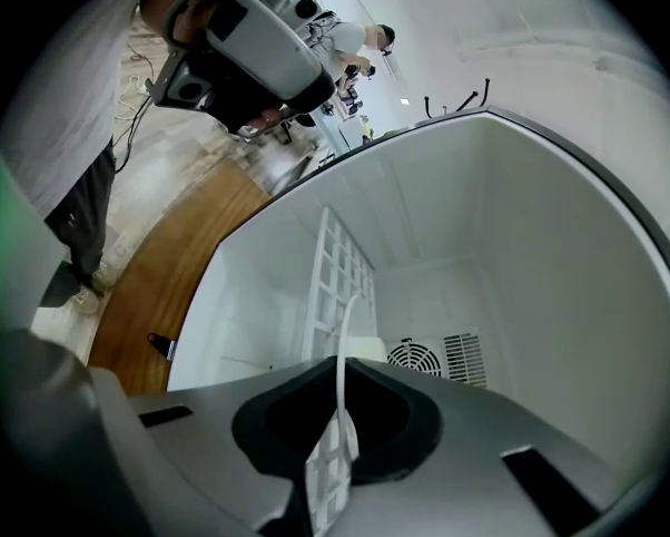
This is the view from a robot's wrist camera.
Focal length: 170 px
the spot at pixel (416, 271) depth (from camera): 27.7 cm
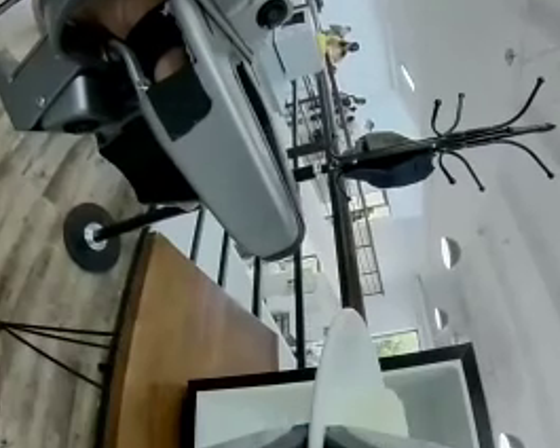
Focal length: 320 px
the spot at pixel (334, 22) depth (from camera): 490.5 cm
